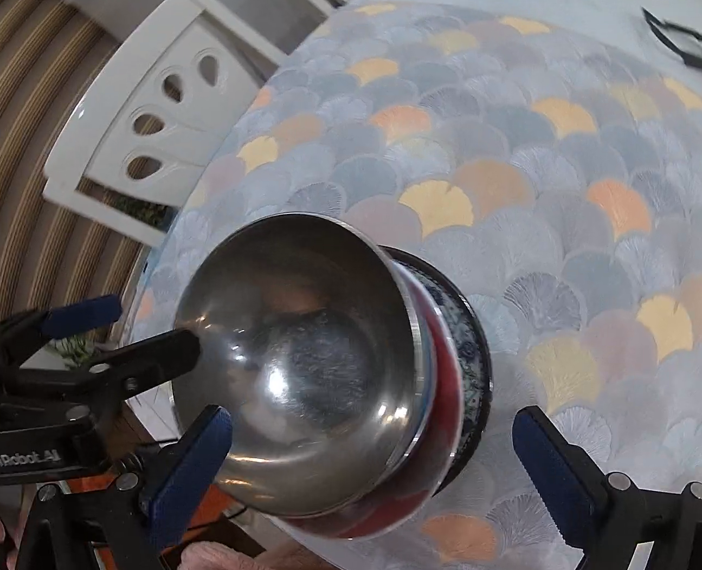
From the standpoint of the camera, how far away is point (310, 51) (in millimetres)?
334

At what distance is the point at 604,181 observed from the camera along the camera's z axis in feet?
0.62

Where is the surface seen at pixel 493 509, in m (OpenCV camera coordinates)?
(0.089, 0.140, 0.163)

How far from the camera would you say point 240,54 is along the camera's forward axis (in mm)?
421

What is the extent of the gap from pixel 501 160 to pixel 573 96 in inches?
4.32

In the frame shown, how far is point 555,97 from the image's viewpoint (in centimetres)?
21.8

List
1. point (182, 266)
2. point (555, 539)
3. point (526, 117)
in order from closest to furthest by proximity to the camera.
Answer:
point (555, 539)
point (526, 117)
point (182, 266)

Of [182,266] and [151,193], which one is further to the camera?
[151,193]

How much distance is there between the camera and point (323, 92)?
30.3 centimetres

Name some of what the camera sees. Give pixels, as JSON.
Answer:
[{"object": "steel bowl", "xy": [310, 341]}]

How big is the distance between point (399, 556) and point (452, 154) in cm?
29.9

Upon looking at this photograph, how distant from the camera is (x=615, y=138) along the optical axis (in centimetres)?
19.2

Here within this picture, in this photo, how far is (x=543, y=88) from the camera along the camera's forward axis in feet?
0.74

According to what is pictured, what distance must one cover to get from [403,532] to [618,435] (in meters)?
0.16

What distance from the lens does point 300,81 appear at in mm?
321

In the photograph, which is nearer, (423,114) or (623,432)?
(623,432)

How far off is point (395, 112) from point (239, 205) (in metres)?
0.17

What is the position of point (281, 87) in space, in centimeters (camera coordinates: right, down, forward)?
(-8.0, -22.4, 32.9)
